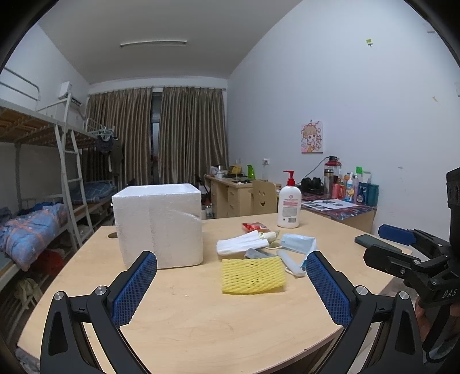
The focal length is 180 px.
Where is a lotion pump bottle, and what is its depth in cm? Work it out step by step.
Pixel: (289, 201)
Opposite edges: (278, 198), (301, 200)
Apparent size = √((301 - 278)² + (200 - 198)²) = 23 px
True size ≈ 7.8 cm
Distance from the camera = focal length · true size / apparent size = 180 · 7.8 / 23 = 61.0 cm
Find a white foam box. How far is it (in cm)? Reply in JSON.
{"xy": [158, 224], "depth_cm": 31.5}
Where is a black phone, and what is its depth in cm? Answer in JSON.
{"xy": [369, 240], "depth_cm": 41.0}
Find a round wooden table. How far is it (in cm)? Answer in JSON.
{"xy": [201, 322], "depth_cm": 20.6}
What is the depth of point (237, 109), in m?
3.14
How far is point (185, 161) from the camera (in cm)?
359.5
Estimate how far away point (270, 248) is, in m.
0.44
